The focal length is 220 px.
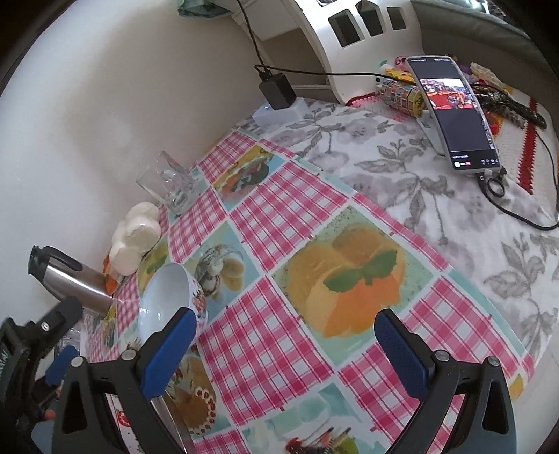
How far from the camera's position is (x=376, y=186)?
0.702ft

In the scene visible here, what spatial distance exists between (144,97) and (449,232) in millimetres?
638

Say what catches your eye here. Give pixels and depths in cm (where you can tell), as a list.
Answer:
- phone (454, 111)
- charger (277, 92): 31.4 cm

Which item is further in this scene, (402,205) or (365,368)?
(402,205)

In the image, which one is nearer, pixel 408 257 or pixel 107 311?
pixel 408 257

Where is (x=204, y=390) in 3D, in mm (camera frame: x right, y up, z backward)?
(-91, -167, -195)

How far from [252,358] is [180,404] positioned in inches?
5.46

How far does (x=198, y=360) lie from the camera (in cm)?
21.8

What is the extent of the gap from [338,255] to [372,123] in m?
0.221

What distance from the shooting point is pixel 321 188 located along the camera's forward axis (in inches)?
9.84

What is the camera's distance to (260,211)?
0.915ft

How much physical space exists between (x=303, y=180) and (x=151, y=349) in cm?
25.1

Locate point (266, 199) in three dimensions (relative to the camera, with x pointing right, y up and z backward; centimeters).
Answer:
(-2.2, 6.3, -28.3)

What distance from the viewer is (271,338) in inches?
7.58

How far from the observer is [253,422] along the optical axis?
15.5 cm

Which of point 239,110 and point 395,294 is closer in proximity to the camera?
point 395,294

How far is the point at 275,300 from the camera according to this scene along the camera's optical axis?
210mm

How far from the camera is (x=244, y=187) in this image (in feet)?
1.028
